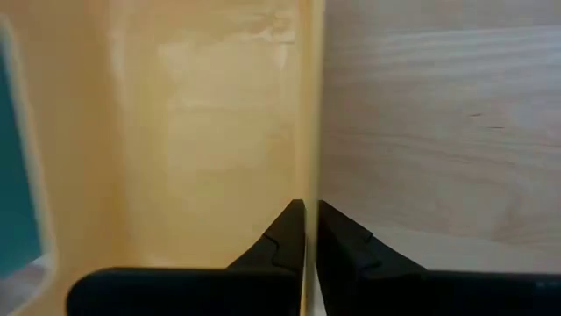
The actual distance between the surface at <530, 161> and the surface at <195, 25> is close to 17.4 centimeters.
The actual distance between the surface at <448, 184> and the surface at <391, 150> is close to 3.0 centimeters.
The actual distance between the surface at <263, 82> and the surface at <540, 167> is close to 13.2 centimeters.
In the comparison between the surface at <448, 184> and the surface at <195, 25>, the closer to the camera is the surface at <448, 184>.
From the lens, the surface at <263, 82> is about 15.3 centimeters away.
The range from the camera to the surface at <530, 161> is 12.1 centimeters.
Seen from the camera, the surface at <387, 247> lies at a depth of 6.8 centimeters.
